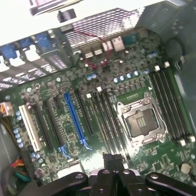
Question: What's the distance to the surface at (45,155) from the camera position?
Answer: 30.4 cm

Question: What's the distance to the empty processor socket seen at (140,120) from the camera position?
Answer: 30.4 cm

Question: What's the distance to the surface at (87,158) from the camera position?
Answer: 30.4 cm

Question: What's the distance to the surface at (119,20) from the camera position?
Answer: 22.5 cm

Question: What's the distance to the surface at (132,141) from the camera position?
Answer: 30.1 cm

